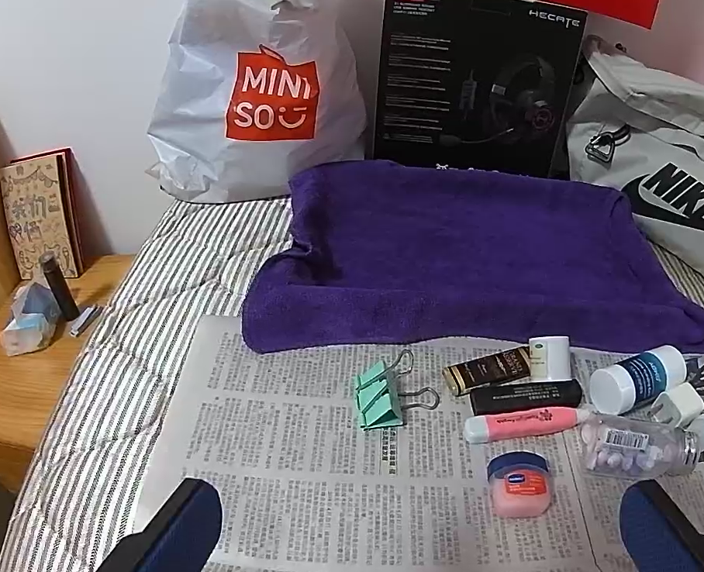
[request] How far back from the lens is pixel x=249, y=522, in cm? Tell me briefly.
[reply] I'd say 24.1cm.
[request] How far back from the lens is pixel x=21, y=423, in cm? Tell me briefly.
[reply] I'd say 49.1cm.
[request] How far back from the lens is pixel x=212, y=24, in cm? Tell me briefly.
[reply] I'd say 38.3cm.
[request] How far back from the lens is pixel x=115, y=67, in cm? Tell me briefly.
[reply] I'd say 57.3cm.
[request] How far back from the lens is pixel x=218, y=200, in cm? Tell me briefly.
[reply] I'd say 51.0cm.
